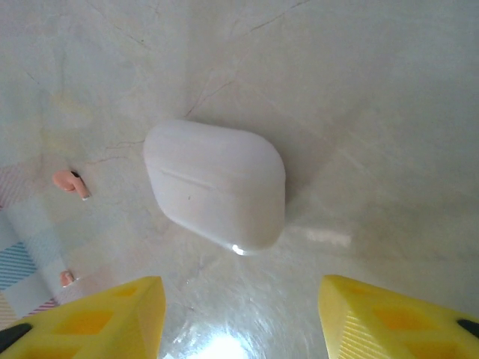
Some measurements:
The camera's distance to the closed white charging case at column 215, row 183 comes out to 9.2 cm.
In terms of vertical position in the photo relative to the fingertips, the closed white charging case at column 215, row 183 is further up.
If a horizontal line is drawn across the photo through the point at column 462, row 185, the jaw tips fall below it.
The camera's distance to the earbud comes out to 22.8 cm.
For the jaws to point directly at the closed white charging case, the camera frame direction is up.
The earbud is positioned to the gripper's left.
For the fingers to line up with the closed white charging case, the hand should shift 0.8 cm to the left.
